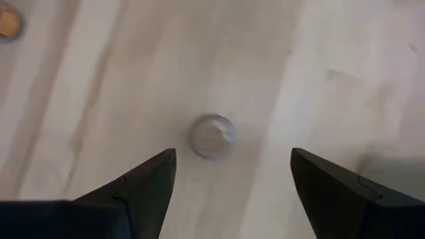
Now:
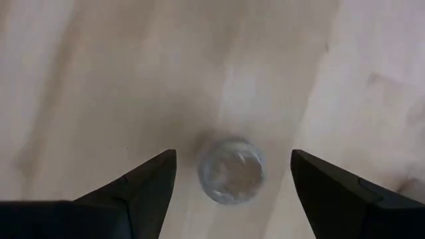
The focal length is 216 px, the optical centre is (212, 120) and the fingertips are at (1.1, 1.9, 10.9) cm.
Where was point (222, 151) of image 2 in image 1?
[206, 123]
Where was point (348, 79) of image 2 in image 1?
[310, 77]
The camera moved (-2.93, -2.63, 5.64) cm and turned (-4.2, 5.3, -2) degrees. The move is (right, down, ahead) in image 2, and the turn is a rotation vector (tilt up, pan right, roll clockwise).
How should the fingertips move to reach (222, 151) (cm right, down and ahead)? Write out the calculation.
Match in image 1: (206, 123)
Lens distortion: small
With the camera's turn undone = (206, 123) rotated by (4.2, -5.3, 2) degrees = (186, 107)
Disparity in y = 107 − 151 = -44 px
Pixels from centre = 107 − 120 = -13 px
Depth = (focal length × move down − pixels from centre × move ahead) / disparity = (216 × (-2.63) − (-13) × 5.64) / (-44) = (-568.08 − (-73.32)) / (-44) = -494.76 / (-44) = 11.2 cm
Right of the camera = (x − centre x) × depth / focal length = (222 − 212) × 11.2 / 216 = 0.5 cm
Down from the camera = (y − centre y) × depth / focal length = (151 − 120) × 11.2 / 216 = 1.6 cm
From the fingertips = (right, down, depth) − fingertips = (0.5, 1.6, 11.2) − (1.1, 1.9, 10.9) = (-0.6, -0.3, 0.3) cm
Would the fingertips close on that exact spot? yes
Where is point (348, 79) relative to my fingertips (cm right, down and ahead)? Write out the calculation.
Match in image 1: (310, 77)
Lens distortion: small
With the camera's turn undone = (310, 77) rotated by (4.2, -5.3, 2) degrees = (290, 65)
Disparity in x = 290 − 348 = -58 px
Pixels from centre = 290 − 212 = 78 px
Depth = (focal length × move right − pixels from centre × move ahead) / disparity = (216 × (-2.93) − 78 × 5.64) / (-58) = (-632.88 − 439.92) / (-58) = -1072.8 / (-58) = 18.5 cm
Right of the camera ≈ 11.8 cm
Down from the camera ≈ -3.6 cm
From the fingertips = (right, down, depth) − fingertips = (11.8, -3.6, 18.5) − (1.1, 1.9, 10.9) = (10.7, -5.5, 7.6) cm
Would the fingertips close on that exact spot? no
